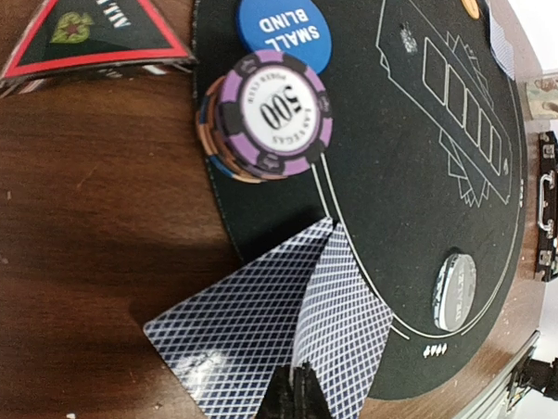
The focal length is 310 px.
[INFO] the blue small-blind disc z-depth: 0.118 meters
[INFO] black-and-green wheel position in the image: not in frame
